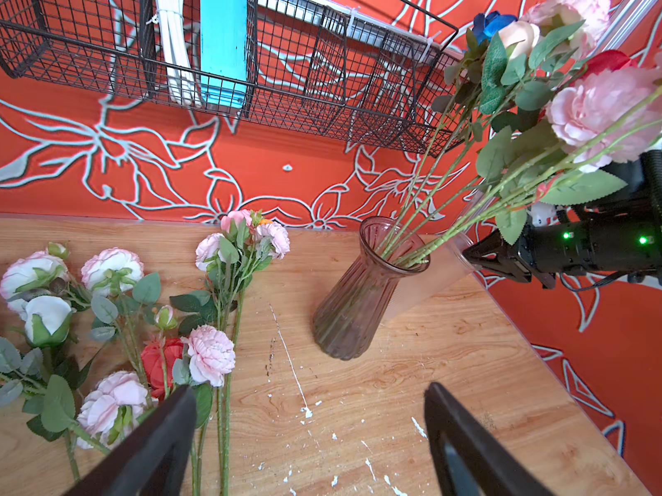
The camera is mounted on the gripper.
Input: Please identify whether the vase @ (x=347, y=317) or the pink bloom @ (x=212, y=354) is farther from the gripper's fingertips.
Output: the vase
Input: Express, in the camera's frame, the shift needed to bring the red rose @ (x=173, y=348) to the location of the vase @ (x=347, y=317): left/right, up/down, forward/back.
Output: right 8.8 in / up 0.7 in / forward 2.7 in
